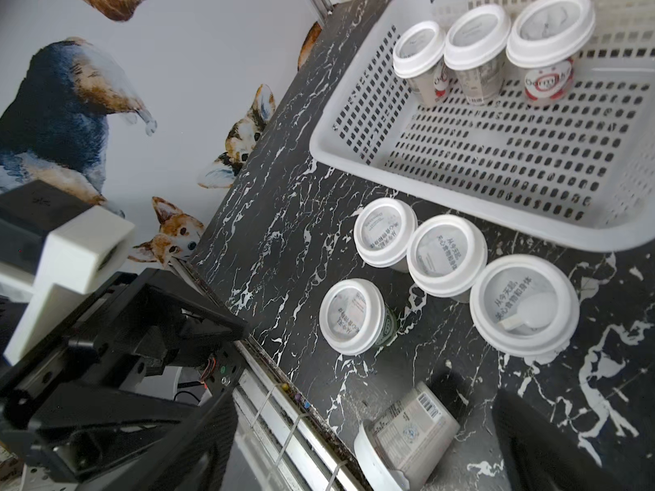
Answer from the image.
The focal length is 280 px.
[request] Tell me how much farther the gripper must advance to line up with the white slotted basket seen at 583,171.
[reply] 8.6 inches
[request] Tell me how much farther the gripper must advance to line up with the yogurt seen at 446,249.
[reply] 6.2 inches
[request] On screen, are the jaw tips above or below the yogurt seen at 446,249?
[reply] Below
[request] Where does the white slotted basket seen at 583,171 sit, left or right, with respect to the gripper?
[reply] Right
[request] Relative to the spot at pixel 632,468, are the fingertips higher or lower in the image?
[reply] Higher
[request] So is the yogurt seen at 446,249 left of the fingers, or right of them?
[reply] Right
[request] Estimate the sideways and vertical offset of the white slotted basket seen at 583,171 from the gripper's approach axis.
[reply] Right: 8.5 inches, then up: 1.2 inches
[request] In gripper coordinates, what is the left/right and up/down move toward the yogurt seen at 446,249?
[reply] Right: 2.8 inches, then down: 0.9 inches
